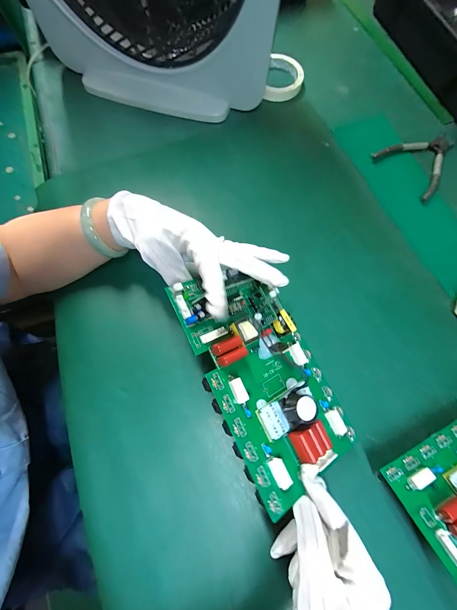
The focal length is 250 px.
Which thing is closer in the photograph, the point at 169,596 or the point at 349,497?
the point at 169,596

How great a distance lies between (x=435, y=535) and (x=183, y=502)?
239 mm

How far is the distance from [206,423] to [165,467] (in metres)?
0.064

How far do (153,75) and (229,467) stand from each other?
579 mm

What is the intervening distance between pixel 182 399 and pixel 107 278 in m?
0.187

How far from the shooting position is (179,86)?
40.9 centimetres

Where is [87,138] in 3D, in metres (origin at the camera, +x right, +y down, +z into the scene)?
(-0.231, -0.270, 0.403)

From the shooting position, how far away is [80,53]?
1.294 feet

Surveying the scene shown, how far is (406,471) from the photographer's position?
10.32 inches

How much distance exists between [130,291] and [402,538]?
41.9 cm

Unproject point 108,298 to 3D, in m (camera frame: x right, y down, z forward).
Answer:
(-0.161, -0.009, 0.333)

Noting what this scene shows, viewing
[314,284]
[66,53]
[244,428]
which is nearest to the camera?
[244,428]

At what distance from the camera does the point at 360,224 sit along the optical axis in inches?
15.18

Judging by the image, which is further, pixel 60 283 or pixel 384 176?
pixel 384 176

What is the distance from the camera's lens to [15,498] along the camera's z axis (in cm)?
27.0

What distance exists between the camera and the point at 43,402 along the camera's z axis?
36.1cm

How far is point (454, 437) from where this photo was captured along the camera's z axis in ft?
0.908

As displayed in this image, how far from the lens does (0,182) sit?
51.4 cm

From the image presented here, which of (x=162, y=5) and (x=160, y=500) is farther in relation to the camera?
(x=162, y=5)

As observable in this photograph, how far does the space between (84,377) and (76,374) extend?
1.2 centimetres

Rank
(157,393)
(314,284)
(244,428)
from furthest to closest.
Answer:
1. (314,284)
2. (157,393)
3. (244,428)

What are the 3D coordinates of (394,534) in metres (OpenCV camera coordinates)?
(0.178, 0.248, 0.278)

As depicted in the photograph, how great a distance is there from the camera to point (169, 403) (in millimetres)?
314
